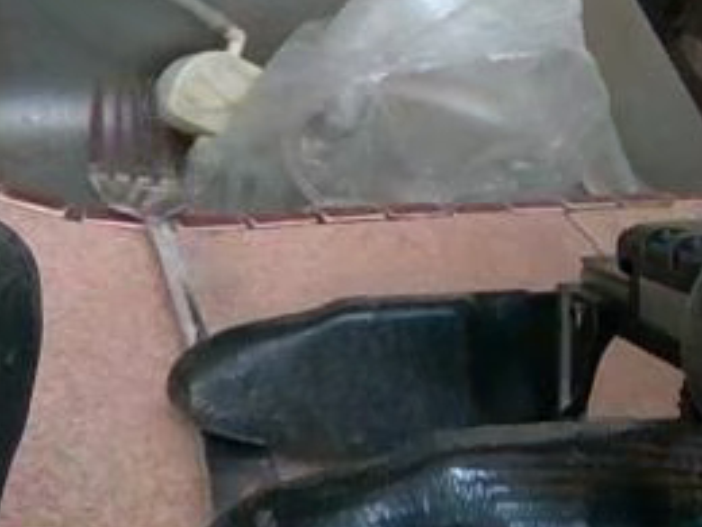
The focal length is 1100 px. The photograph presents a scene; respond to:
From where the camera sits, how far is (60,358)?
20.6 cm

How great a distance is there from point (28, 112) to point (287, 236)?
33.2cm

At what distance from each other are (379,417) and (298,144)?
12.20 inches

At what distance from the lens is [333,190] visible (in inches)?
18.79

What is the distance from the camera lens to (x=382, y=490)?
0.122m

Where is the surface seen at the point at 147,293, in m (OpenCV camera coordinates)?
(-0.043, 0.006, 0.228)

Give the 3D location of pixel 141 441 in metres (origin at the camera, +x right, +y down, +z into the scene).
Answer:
(-0.037, 0.031, 0.193)

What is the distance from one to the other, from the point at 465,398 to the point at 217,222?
8.8 cm

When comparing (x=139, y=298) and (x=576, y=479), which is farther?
(x=139, y=298)

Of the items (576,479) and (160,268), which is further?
(160,268)

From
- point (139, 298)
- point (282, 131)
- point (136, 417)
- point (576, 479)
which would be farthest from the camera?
point (282, 131)

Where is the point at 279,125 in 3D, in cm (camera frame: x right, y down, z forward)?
(-3.4, -6.4, 49.9)

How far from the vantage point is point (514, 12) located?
20.98 inches

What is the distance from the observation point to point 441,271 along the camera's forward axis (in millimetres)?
261

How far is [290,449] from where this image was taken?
194mm

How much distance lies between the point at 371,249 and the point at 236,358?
76 mm

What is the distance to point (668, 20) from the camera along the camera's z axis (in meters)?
0.166

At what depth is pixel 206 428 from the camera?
0.194m

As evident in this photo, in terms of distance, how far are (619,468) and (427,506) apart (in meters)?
0.023

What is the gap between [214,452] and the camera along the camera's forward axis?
0.194 meters

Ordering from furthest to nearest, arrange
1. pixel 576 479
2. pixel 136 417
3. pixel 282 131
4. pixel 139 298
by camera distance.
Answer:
pixel 282 131 > pixel 139 298 > pixel 136 417 > pixel 576 479

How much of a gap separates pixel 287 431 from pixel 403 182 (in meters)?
0.317
